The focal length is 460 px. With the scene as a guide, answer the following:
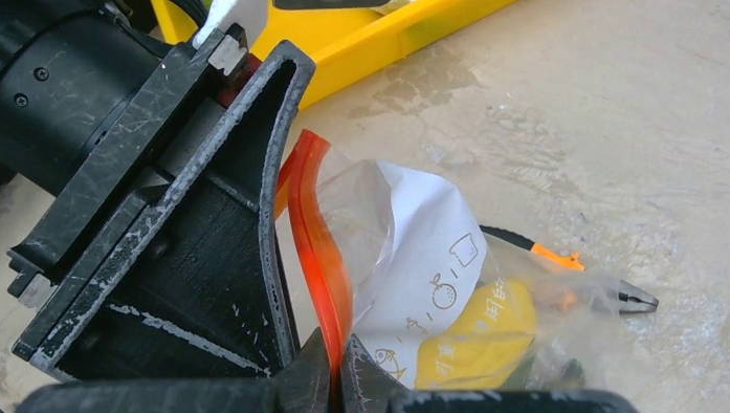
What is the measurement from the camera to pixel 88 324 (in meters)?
0.112

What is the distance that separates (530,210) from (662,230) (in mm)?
90

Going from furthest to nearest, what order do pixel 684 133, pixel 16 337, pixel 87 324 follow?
pixel 16 337
pixel 684 133
pixel 87 324

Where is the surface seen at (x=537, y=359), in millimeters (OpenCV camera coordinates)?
(110, 97, 291)

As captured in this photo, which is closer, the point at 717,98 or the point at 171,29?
the point at 717,98

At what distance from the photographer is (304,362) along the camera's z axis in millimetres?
102

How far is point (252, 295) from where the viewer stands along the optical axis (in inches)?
4.93

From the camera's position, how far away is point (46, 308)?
0.335 ft

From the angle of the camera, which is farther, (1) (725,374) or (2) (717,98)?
(2) (717,98)

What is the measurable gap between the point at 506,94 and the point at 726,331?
9.08 inches

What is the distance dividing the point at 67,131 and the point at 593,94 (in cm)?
38.0

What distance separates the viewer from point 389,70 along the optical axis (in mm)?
427

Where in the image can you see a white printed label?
(424,261)

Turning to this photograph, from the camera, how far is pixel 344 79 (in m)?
0.411

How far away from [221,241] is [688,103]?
1.280ft

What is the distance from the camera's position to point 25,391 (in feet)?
1.197

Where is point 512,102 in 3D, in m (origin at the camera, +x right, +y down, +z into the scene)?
(0.124, -0.088, 0.393)

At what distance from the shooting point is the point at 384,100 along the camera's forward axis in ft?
1.363
